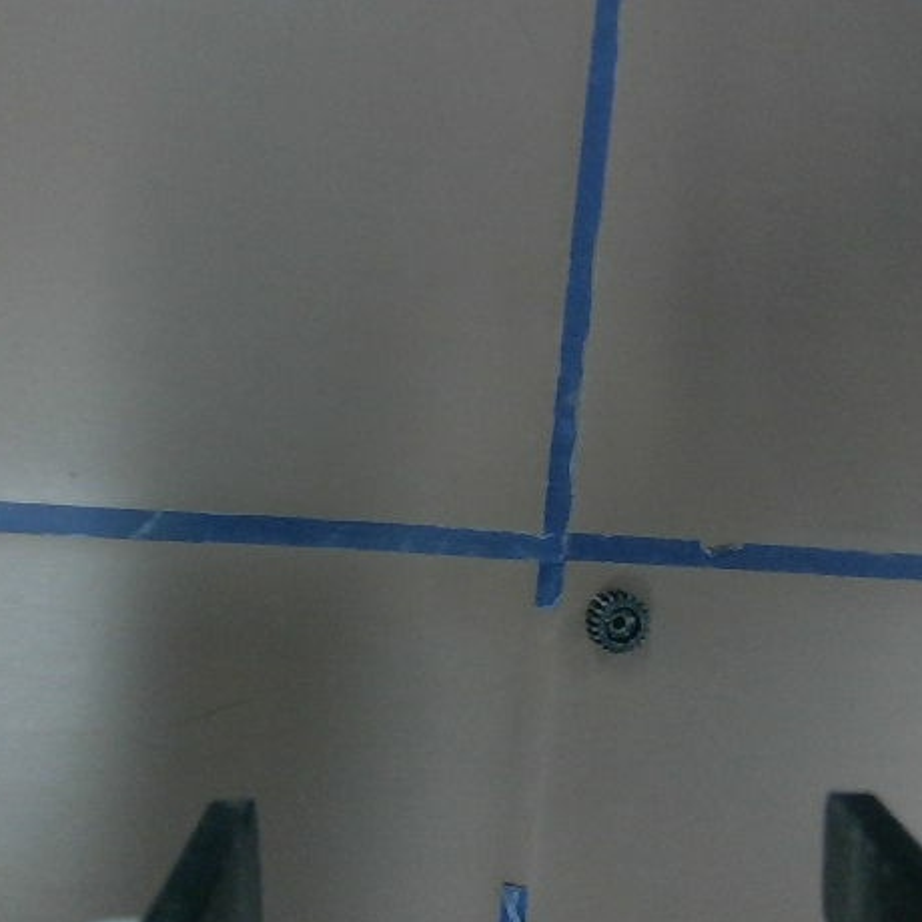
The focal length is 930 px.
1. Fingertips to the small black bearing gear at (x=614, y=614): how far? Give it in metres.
0.180 metres
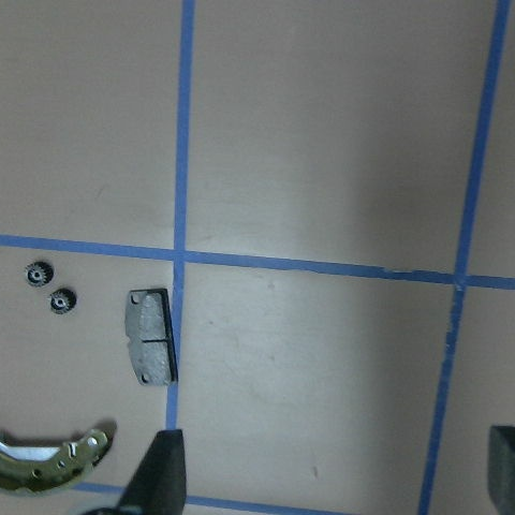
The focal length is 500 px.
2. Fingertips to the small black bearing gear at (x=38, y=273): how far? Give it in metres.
0.365 metres
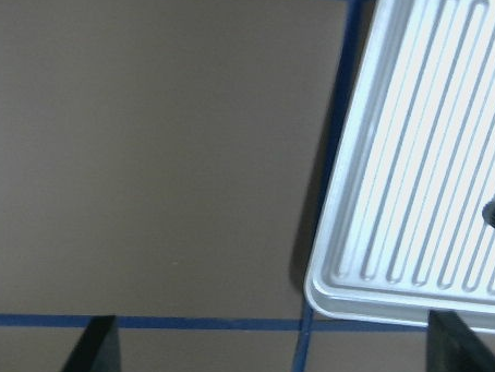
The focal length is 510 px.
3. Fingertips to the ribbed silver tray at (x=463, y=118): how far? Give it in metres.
0.240 metres
